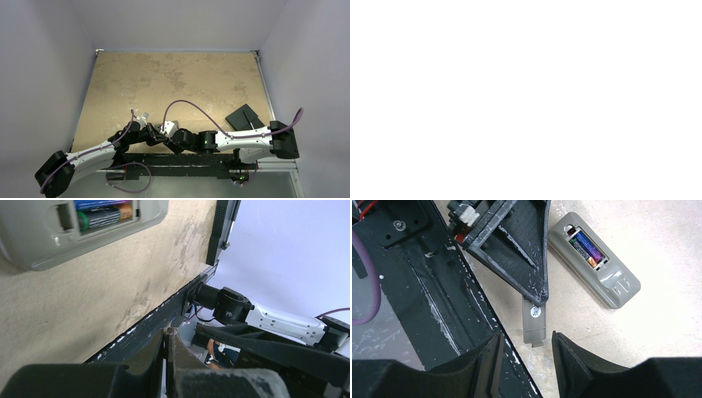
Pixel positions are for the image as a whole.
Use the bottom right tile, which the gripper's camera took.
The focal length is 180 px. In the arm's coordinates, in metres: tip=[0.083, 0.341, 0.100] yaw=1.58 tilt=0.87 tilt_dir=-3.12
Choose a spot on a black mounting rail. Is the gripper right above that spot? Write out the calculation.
Black mounting rail: at (434, 307)
Where the gripper would land: (528, 330)
Error right in the picture ≈ -0.123 m
Error up in the picture ≈ 0.023 m
Picture right, in the arm's axes = (cos(yaw), sin(yaw)) = (cos(1.58), sin(1.58)) = (-0.009, 1.000)
Picture up, in the arm's axes = (-sin(yaw), cos(yaw)) = (-1.000, -0.009)
Move = error right * picture right + error up * picture up = -0.123 * (-0.009, 1.000) + 0.023 * (-1.000, -0.009) = (-0.022, -0.123) m
Goal = tip + move = (0.083, 0.341) + (-0.022, -0.123) = (0.061, 0.218) m
Distance to move = sqrt((-0.022)^2 + (-0.123)^2) = 0.125 m
Lined up (within 0.02 m)? 0.125 >= 0.02, so no
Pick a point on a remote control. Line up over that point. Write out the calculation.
Remote control: at (616, 284)
Where the gripper would land: (528, 330)
Error right in the picture ≈ 0.105 m
Error up in the picture ≈ 0.050 m
Picture right, in the arm's axes = (cos(yaw), sin(yaw)) = (cos(1.58), sin(1.58)) = (-0.009, 1.000)
Picture up, in the arm's axes = (-sin(yaw), cos(yaw)) = (-1.000, -0.009)
Move = error right * picture right + error up * picture up = 0.105 * (-0.009, 1.000) + 0.050 * (-1.000, -0.009) = (-0.051, 0.105) m
Goal = tip + move = (0.083, 0.341) + (-0.051, 0.105) = (0.032, 0.446) m
Distance to move = sqrt((-0.051)^2 + 0.105^2) = 0.117 m
Already lined up (within 0.02 m)? 0.117 >= 0.02, so no
